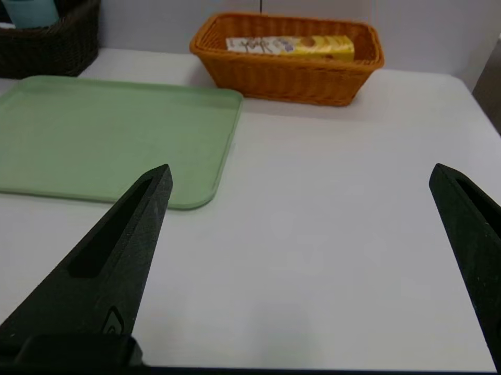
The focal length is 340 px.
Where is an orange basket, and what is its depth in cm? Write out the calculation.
Location: (322, 82)
Edges: (191, 51), (381, 66)
Span in the image = sqrt((381 - 191)^2 + (66 - 51)^2) = 191 px
Physical span ≈ 27.3 cm
Depth = focal length * physical span / span in the image = 340 * 27.3 / 191 = 48.6 cm
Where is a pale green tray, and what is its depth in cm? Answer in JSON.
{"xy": [67, 138], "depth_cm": 45.9}
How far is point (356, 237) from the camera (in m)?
0.360
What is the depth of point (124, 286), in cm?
8.1
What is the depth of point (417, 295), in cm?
31.3
